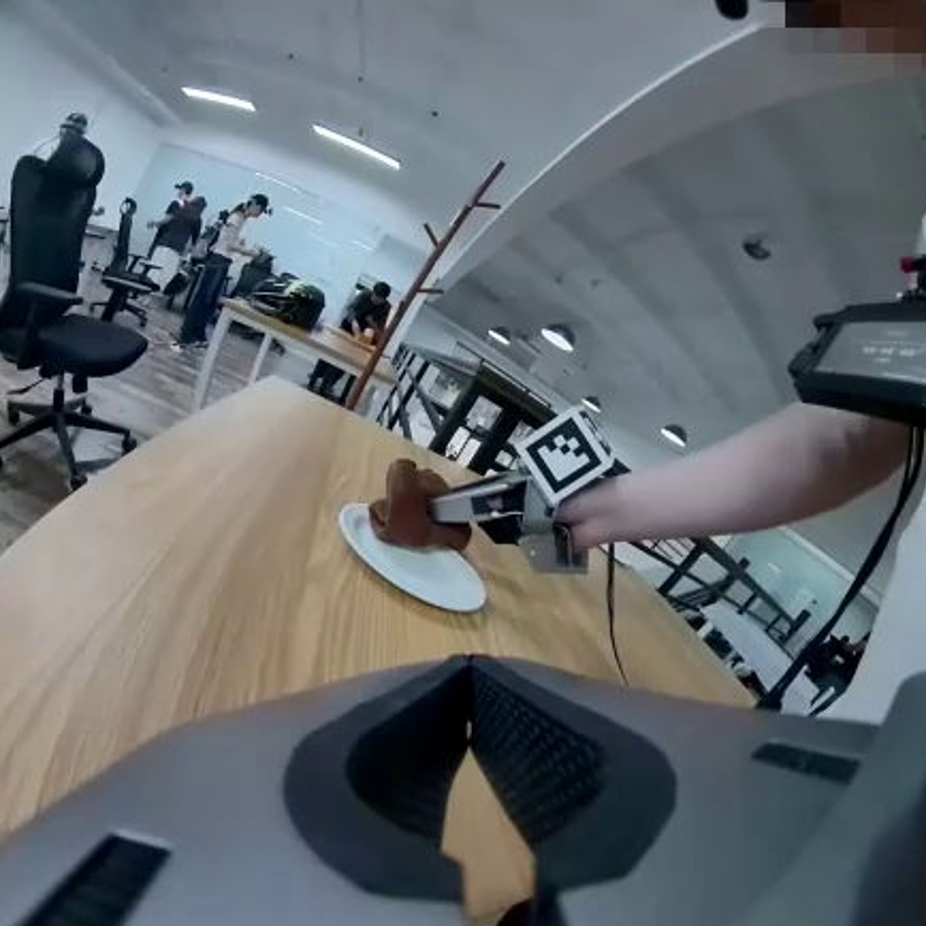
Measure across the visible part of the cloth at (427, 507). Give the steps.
Actual span ≈ 8.6 cm
Opposite edges: (407, 548), (441, 479)
Span in the image = √((441 - 407)² + (548 - 479)²) = 77 px
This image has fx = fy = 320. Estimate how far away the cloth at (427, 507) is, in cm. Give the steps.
Depth = focal length × actual span / span in the image = 320 × 8.6 / 77 = 35.7 cm
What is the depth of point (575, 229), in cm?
326.1
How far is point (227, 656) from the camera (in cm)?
15.3
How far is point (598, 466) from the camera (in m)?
0.270
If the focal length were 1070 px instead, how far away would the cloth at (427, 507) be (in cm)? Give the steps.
Depth = focal length × actual span / span in the image = 1070 × 8.6 / 77 = 119.5 cm
